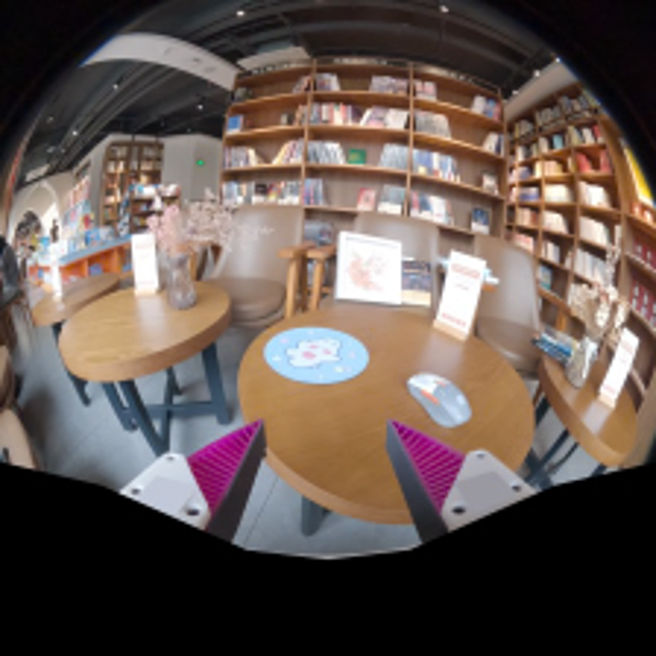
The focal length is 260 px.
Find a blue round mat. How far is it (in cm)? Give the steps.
Pixel: (317, 355)
Opposite edges: (265, 354), (367, 354)
Size in the image = 367 - 265 = 102 px
Real size: about 20.3 cm
Distance from the camera = focal length * real size / size in the image = 260 * 20.3 / 102 = 51.7 cm
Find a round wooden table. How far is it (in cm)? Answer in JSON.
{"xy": [308, 440], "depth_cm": 31.0}
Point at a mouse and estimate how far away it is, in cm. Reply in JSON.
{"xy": [440, 396], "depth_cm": 35.5}
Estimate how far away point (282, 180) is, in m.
2.11
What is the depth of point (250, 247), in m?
1.30
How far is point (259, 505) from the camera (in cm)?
63.8
